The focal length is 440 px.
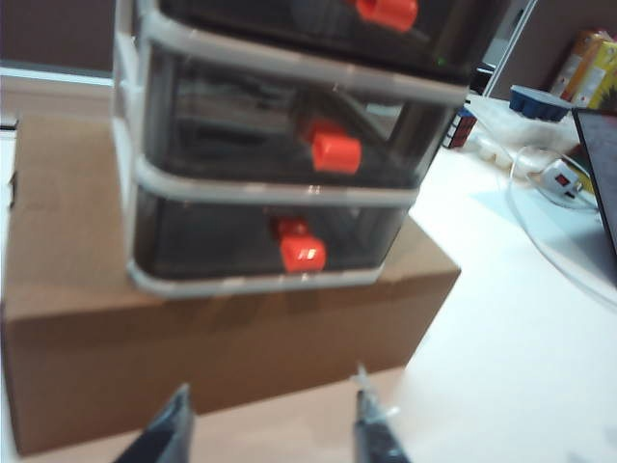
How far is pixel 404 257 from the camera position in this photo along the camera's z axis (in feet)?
0.897

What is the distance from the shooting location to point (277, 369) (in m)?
0.253

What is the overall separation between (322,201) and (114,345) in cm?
10.9

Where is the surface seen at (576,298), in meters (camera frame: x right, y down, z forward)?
(0.284, 0.072, 0.480)

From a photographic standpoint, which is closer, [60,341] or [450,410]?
[60,341]

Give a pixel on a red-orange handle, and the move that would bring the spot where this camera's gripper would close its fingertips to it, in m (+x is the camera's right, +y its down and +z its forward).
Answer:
[301, 254], offset (0.002, -0.029, 0.096)

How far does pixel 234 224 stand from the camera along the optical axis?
0.618 ft

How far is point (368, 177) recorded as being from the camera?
0.665 feet

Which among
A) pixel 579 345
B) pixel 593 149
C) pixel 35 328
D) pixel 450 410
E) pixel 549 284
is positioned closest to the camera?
pixel 35 328

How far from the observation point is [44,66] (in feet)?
1.692

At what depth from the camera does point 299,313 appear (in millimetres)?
232

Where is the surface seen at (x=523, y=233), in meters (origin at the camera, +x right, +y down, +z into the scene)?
(0.274, 0.002, 0.582)

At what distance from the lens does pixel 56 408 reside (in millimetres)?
195

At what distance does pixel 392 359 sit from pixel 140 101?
23.5 cm

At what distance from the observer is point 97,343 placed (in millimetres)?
184

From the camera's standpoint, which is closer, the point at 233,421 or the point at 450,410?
the point at 233,421

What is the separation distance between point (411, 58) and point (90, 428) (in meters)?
0.225

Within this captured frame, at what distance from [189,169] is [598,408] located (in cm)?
36.3
